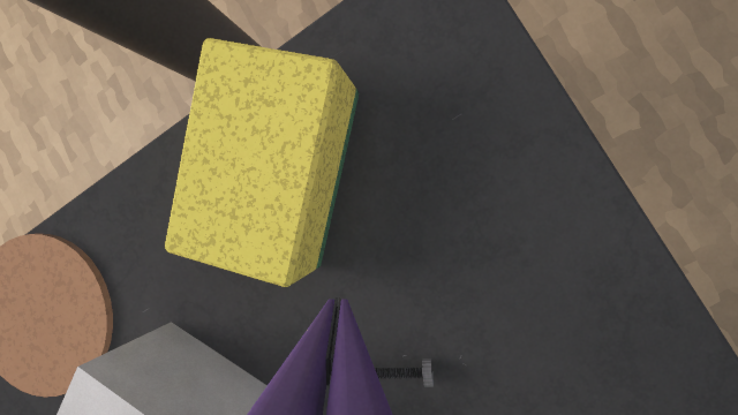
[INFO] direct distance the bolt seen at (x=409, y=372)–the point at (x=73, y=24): 1.663m
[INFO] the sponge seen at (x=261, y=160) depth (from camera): 0.140m
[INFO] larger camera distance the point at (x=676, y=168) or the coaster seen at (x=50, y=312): the point at (x=676, y=168)
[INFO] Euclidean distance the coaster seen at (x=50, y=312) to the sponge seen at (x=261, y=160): 0.182m
